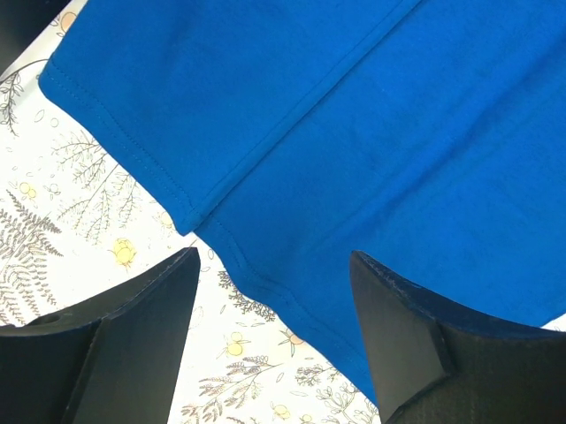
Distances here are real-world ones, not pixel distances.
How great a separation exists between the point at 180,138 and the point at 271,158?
0.188 ft

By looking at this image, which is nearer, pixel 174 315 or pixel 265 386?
pixel 174 315

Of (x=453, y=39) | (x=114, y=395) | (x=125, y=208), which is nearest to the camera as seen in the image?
(x=114, y=395)

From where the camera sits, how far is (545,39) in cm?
16.6

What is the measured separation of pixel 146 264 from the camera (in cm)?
24.4

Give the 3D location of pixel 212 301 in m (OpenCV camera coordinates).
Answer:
(-0.044, 0.061, 0.243)

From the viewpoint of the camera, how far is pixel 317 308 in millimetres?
228

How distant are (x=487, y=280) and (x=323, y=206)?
0.350 ft

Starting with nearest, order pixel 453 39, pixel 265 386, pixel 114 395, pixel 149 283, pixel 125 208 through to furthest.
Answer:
pixel 114 395 < pixel 149 283 < pixel 453 39 < pixel 125 208 < pixel 265 386

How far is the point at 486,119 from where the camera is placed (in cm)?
18.1

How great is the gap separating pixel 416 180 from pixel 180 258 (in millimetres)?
138

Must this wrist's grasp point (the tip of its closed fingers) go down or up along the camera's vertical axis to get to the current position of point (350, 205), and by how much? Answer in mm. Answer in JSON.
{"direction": "up", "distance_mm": 24}

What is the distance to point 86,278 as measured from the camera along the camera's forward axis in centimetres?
25.6

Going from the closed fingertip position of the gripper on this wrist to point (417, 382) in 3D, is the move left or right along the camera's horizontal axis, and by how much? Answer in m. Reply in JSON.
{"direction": "right", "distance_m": 0.033}

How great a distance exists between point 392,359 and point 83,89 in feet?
0.726

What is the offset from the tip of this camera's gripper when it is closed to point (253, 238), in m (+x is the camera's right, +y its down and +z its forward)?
(-0.013, -0.003, 0.074)

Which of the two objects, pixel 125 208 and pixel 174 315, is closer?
pixel 174 315

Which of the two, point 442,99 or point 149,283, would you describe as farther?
point 442,99

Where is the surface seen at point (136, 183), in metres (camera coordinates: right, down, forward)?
(-0.092, -0.021, 0.228)

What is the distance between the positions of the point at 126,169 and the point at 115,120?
31 mm

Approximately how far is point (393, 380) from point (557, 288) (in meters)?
0.166

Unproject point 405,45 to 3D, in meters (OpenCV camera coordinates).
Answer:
(0.067, -0.088, 0.178)

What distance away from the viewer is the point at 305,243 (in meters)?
0.218

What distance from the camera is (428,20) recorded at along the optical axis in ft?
0.566

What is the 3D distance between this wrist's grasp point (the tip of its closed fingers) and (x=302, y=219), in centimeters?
6.9

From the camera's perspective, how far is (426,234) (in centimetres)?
20.4

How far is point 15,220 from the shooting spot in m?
0.253
